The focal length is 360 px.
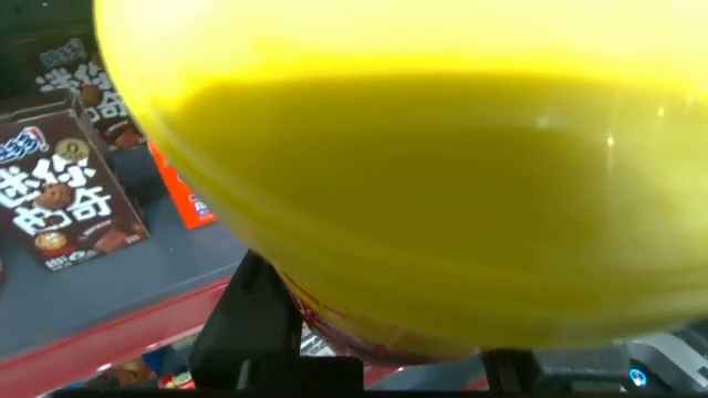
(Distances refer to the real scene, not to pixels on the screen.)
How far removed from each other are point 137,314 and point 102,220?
0.09 meters

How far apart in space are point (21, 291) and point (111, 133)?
204 millimetres

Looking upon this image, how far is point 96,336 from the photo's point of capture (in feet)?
0.98

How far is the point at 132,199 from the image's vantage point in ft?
1.10

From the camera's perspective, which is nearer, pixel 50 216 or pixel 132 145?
pixel 50 216

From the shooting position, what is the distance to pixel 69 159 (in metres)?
0.27

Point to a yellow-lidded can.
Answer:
[419, 165]

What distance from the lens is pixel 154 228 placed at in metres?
0.37

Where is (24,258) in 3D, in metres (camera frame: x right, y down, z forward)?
(-0.312, 0.051, 0.339)

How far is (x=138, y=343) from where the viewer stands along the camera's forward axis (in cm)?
31.9

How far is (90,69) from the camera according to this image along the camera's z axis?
387mm

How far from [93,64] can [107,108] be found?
0.05 metres

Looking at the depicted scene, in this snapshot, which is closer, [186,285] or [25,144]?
[25,144]

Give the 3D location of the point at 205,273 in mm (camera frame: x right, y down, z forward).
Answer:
(-136, 64, 330)

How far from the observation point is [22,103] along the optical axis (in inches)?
10.09

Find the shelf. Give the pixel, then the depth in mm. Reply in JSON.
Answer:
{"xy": [133, 282], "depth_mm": 324}

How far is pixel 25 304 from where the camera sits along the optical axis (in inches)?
12.12

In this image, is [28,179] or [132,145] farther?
[132,145]

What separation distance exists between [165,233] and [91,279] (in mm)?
73
